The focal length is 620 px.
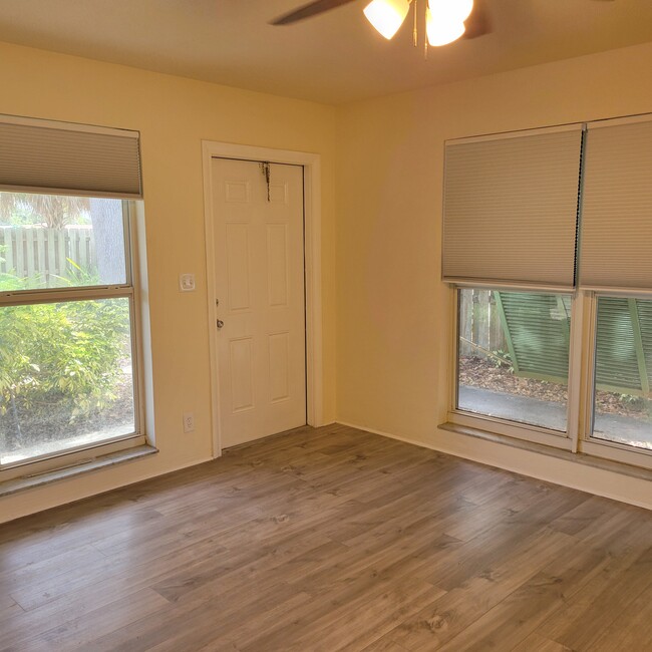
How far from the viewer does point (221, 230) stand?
13.7 ft

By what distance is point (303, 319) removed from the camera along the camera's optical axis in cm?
478

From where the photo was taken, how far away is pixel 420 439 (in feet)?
14.5

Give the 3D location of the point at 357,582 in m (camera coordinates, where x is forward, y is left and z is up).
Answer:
(2.70, -0.14, -1.12)

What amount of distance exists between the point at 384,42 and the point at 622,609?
277cm

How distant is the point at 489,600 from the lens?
2.54 m

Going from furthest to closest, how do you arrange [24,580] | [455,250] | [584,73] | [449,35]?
[455,250], [584,73], [24,580], [449,35]

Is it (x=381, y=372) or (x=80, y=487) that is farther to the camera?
(x=381, y=372)

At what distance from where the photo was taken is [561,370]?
149 inches

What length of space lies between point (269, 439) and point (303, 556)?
5.55ft

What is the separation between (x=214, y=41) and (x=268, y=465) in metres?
2.54

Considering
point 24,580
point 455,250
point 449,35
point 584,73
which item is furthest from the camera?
point 455,250

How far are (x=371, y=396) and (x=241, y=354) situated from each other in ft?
3.49

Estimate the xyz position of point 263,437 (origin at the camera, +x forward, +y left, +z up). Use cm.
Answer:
(457, 47, -83)

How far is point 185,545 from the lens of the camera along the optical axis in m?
3.04

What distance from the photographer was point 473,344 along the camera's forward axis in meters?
4.19

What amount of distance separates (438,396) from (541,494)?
97 centimetres

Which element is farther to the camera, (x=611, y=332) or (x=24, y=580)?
(x=611, y=332)

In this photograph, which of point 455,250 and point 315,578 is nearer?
point 315,578

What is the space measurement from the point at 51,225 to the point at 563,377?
313 cm

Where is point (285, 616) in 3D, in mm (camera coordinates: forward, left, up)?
(2459, 162, -1159)

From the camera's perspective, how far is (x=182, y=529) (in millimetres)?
3199

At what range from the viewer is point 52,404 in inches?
138
